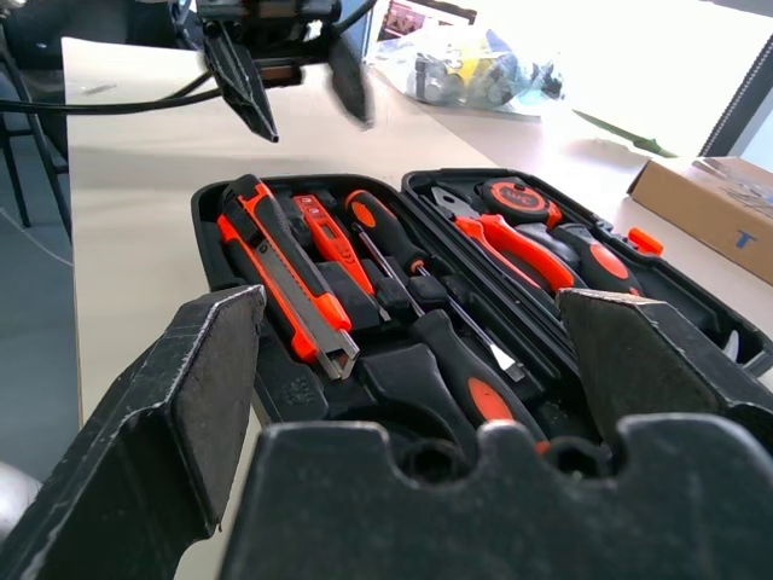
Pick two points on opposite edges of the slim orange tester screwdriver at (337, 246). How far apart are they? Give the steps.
Physical size ≈ 1.7 cm
Edge pixels: (323, 255), (348, 240)
Size in pixels = sqrt((348 - 323)^2 + (255 - 240)^2) = 29 px
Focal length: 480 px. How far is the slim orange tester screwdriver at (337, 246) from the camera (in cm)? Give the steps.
Depth = focal length * physical size / size in pixels = 480 * 1.7 / 29 = 28.1 cm
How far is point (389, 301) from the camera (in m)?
0.240
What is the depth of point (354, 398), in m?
0.196
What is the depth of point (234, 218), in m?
0.259
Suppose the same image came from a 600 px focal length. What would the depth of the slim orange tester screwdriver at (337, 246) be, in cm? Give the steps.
Depth = focal length * physical size / size in pixels = 600 * 1.7 / 29 = 35.2 cm
